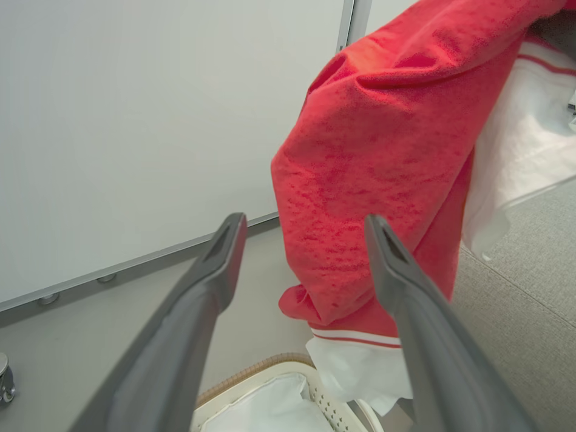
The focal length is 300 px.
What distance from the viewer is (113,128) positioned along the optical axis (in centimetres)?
48.6

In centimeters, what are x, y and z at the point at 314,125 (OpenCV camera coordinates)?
(1.4, -4.7, 15.0)

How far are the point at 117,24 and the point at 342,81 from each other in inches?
17.53

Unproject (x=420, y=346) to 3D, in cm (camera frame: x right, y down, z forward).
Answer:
(2.9, 2.8, 6.3)

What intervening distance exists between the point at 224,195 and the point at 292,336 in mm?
346

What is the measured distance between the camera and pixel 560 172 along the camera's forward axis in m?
0.12

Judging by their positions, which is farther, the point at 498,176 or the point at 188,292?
the point at 498,176

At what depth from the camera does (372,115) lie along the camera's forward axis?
13.6 cm

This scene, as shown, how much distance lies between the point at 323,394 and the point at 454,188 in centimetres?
38.5

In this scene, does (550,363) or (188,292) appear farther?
(550,363)

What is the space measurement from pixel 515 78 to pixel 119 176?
0.58m

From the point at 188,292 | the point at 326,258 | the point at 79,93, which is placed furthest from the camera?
the point at 79,93

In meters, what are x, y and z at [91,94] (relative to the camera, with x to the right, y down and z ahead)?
(-0.299, -0.185, 0.443)

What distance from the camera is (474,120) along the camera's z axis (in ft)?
0.44

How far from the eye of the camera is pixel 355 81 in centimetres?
12.9

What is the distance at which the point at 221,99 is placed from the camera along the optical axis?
56.8 centimetres

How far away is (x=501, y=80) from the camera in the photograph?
12.5cm

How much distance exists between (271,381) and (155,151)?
17.29 inches

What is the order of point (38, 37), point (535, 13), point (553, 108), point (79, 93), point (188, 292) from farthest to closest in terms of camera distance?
point (79, 93)
point (38, 37)
point (553, 108)
point (535, 13)
point (188, 292)

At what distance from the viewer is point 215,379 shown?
53.2 centimetres

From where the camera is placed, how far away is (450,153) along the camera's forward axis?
0.14 meters

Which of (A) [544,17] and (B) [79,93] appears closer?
(A) [544,17]

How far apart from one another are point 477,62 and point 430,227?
92 millimetres
